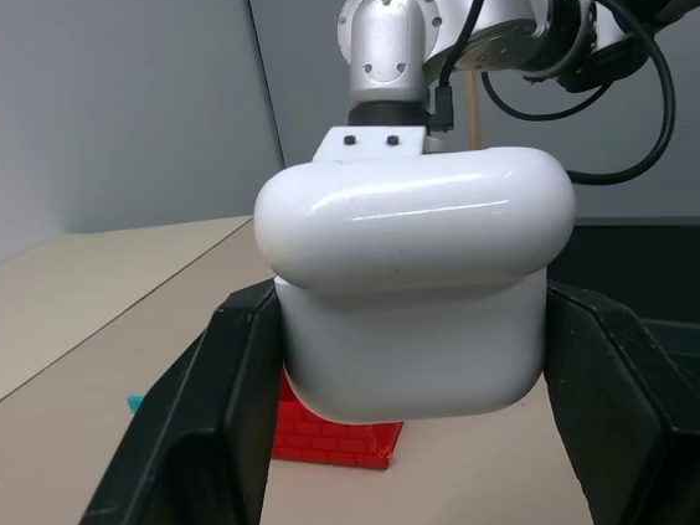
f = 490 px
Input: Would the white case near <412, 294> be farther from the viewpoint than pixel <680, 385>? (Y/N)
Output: Y.
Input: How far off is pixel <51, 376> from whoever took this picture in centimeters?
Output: 34.8 cm.
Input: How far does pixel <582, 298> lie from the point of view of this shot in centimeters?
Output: 7.8 cm.
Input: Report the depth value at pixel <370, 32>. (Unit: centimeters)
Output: 24.1 cm.
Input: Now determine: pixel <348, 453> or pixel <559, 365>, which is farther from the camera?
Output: Pixel <348, 453>.
